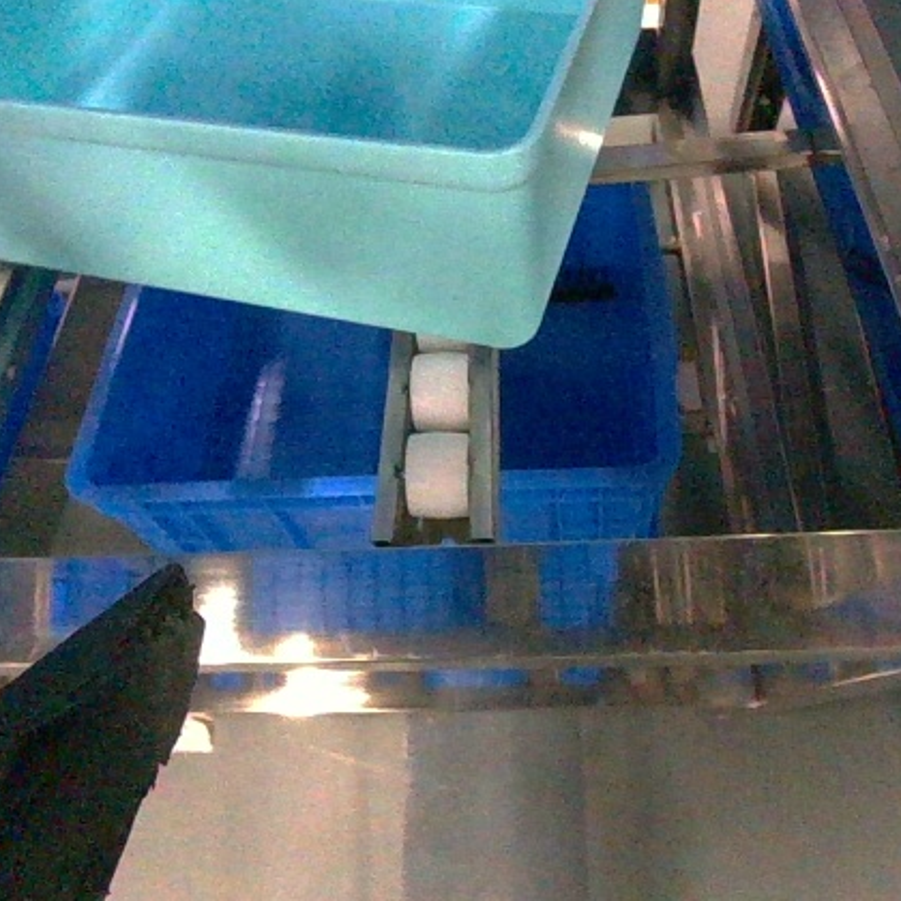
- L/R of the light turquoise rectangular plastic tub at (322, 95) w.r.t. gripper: left
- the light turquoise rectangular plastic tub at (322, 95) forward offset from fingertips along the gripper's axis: 0.40 meters
